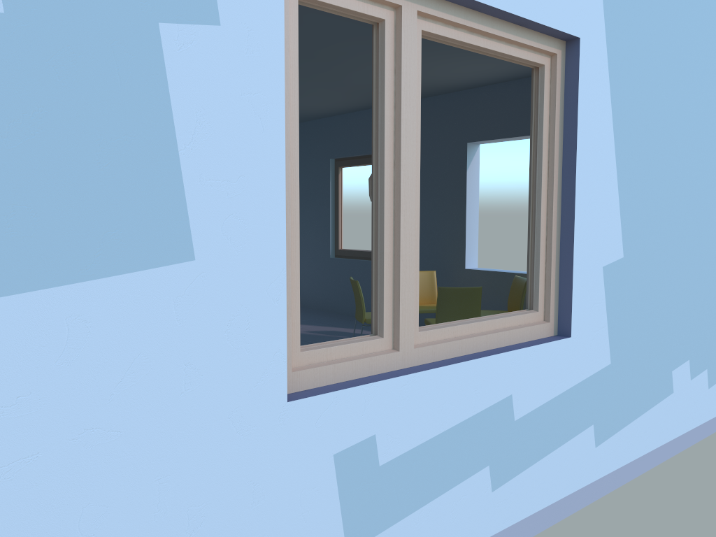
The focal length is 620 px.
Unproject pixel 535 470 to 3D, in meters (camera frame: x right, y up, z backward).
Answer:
(0.74, -0.84, -2.57)

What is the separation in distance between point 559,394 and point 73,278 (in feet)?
6.69

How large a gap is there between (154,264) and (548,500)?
2023 mm

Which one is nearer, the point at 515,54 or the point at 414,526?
the point at 414,526

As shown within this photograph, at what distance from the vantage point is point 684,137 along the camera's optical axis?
3.30m

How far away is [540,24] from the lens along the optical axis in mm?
2411

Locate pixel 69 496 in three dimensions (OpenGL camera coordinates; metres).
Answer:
(-0.64, -0.50, -1.37)

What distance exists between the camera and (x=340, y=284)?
7.87m

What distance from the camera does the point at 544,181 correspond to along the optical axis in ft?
8.67

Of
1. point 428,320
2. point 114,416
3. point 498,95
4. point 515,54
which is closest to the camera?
point 114,416

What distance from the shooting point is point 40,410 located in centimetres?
132

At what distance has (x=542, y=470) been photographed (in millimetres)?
2605

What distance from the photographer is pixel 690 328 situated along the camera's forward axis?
351 centimetres

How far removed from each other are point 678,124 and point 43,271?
3.13 m

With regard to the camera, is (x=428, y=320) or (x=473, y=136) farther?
(x=473, y=136)

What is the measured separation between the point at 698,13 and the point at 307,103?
438cm

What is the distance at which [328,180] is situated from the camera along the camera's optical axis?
7.93 m

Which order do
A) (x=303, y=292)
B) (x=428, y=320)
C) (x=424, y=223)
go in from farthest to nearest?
1. (x=303, y=292)
2. (x=424, y=223)
3. (x=428, y=320)

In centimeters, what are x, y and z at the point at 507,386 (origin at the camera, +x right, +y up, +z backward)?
(58, -46, -241)

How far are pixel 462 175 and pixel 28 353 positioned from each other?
5.39 meters

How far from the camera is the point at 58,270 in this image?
133 centimetres

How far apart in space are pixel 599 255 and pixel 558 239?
256mm

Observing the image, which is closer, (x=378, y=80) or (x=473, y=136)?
(x=378, y=80)
